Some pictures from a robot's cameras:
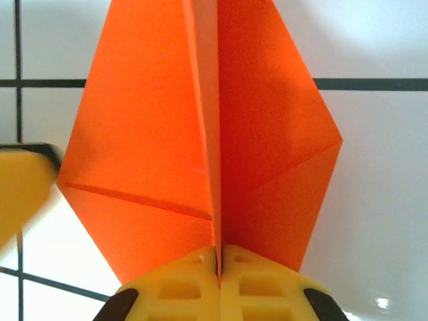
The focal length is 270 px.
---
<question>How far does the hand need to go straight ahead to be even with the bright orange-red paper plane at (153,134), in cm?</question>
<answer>roughly 3.6cm</answer>
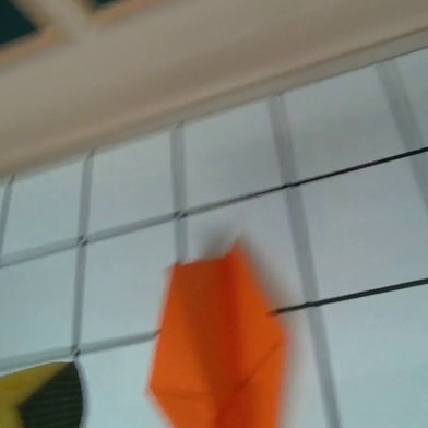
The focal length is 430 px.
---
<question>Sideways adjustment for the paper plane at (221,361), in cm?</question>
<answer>left by 2.5cm</answer>
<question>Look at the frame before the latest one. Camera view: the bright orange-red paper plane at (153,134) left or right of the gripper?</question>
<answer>left</answer>
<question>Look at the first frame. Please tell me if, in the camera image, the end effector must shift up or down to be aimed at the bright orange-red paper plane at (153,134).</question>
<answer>up</answer>
